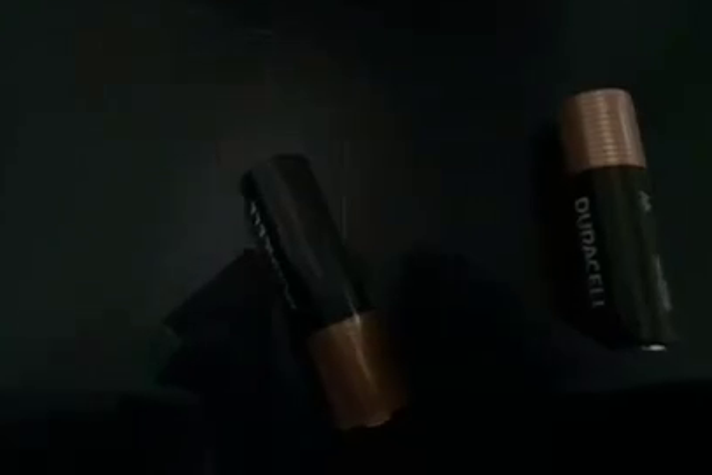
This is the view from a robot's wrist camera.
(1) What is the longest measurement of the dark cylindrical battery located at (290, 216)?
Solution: approximately 1.9 inches
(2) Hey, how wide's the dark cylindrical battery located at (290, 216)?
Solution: approximately 0.5 inches
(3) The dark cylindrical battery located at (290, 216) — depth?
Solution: approximately 3.8 inches
